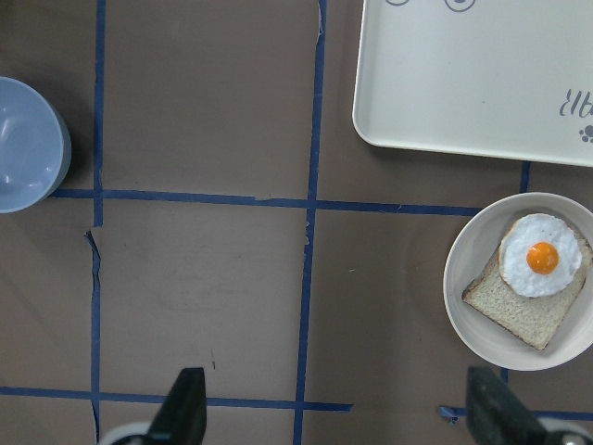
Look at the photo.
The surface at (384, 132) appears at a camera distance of 478 millimetres.
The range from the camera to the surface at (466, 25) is 470 millimetres.
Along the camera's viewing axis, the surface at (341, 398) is 506 millimetres out.
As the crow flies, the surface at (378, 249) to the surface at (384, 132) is 133 millimetres.
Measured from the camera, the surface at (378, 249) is 492 millimetres away.
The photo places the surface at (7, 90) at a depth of 435 millimetres.
